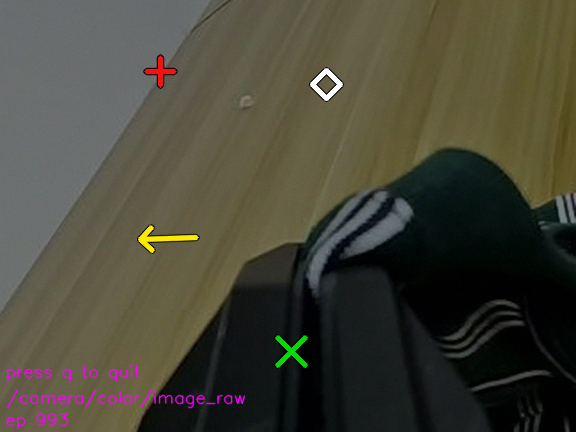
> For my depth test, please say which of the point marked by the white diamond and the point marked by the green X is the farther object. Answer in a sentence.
Of the point marked by the white diamond and the point marked by the green X, the one farther from the camera is the point marked by the white diamond.
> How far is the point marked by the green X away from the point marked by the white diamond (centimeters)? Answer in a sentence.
Measured point to point, the point marked by the green X and the point marked by the white diamond are 43.8cm apart.
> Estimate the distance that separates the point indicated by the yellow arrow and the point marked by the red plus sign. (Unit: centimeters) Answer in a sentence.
The 3D distance between the point indicated by the yellow arrow and the point marked by the red plus sign comes to 46.1cm.
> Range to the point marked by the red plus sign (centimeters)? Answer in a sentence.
The depth of the point marked by the red plus sign is 92.5cm.
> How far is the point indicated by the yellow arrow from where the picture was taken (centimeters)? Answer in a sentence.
The point indicated by the yellow arrow is at a depth of 56.1cm.
